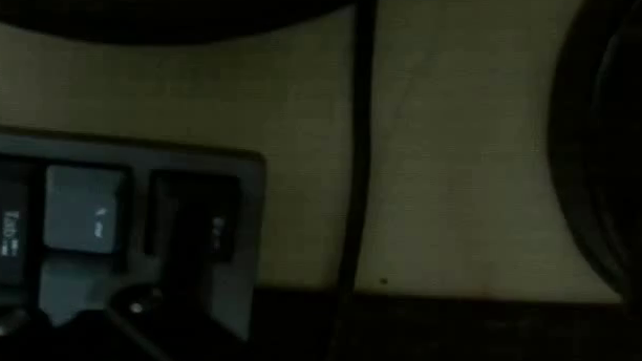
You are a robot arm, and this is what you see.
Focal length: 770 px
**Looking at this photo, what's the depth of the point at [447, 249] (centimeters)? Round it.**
22

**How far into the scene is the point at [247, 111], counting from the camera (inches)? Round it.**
8

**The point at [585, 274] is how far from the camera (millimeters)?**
227

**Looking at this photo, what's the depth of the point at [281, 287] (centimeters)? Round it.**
21

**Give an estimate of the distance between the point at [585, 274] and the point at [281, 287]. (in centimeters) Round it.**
9

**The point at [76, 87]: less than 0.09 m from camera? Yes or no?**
no

